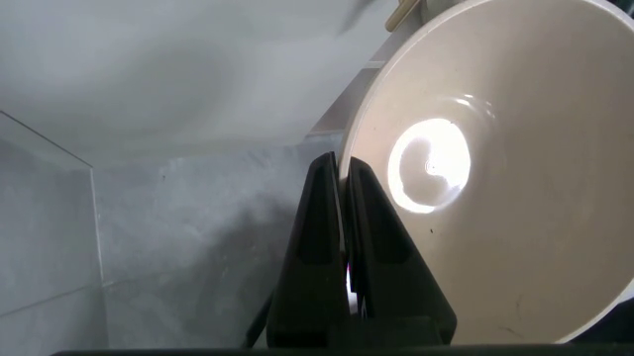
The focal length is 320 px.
[request] depth from camera for the surface at (430, 219)
(Unit: centimeters) Roughly is fine. Digits only.
[reply] 16
[request] What's the straight distance from the surface at (321, 103) over to the surface at (563, 82), in centimeters? Roughly is fine. Digits only.
[reply] 38
[request] Is the surface at (183, 36) at less than 12 centimeters from the camera? (yes/no)
[reply] No
[request] Which is farther out, the surface at (563, 82) or the surface at (180, 86)?
[reply] surface at (180, 86)
[request] What's the camera depth reading for the surface at (550, 51), in centimeters? Roughly is fine. Digits only.
[reply] 12
